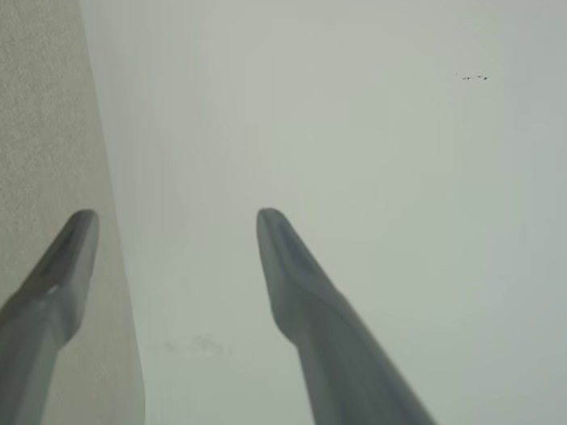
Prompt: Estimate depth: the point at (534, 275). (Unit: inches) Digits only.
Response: 34.7

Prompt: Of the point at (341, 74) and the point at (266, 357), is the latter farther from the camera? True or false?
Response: True

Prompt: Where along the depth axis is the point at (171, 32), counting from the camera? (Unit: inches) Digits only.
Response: 21.0

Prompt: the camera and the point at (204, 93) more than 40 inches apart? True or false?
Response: False

